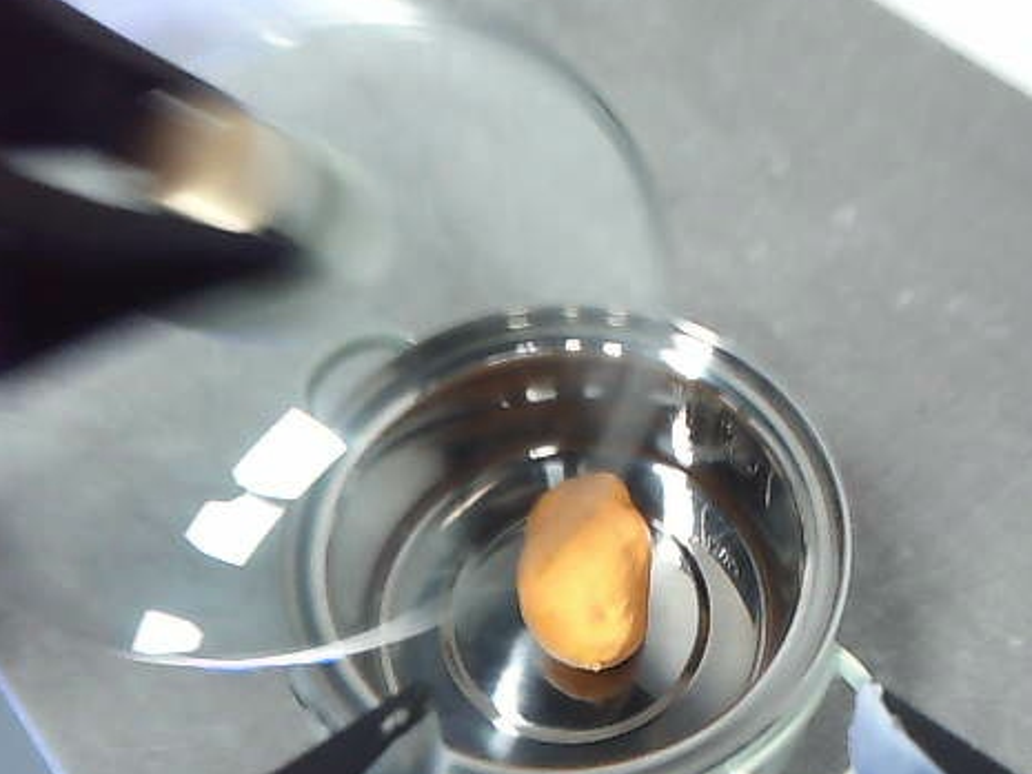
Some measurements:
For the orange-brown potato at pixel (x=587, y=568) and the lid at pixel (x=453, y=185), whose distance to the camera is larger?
lid
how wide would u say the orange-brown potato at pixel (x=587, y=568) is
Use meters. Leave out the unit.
0.059
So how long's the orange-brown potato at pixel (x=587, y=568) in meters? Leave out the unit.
0.088
